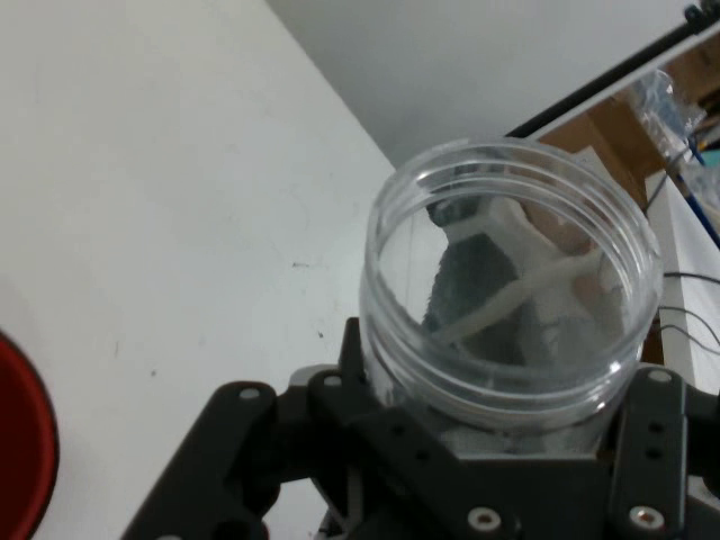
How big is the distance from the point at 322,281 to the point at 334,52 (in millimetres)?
628

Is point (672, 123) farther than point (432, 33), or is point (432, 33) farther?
point (672, 123)

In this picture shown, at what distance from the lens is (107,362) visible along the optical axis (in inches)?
17.82

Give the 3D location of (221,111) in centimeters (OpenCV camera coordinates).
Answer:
(-13.0, -14.6, 63.5)

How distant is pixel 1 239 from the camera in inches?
17.18

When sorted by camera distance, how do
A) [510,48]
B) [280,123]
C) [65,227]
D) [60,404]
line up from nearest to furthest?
1. [60,404]
2. [65,227]
3. [280,123]
4. [510,48]

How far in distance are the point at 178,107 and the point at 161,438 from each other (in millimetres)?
292

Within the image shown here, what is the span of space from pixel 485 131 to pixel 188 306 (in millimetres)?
757

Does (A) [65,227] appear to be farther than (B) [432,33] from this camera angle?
No

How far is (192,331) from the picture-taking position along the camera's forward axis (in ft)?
1.675

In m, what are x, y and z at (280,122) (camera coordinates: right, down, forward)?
(-0.081, -0.150, 0.693)

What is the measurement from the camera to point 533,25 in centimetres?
100.7

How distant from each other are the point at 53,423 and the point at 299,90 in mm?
483

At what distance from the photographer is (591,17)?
0.977m

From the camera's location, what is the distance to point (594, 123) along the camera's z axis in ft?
3.853

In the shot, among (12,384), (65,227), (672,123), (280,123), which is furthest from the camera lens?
(672,123)

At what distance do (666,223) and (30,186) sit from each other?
33.31 inches

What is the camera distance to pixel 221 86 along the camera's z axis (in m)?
0.650

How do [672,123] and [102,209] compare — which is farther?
[672,123]

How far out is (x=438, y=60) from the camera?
1088 millimetres

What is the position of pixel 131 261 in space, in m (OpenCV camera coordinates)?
(-0.167, -0.005, 0.497)

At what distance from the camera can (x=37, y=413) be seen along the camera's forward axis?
350 mm

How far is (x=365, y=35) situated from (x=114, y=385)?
2.671 feet
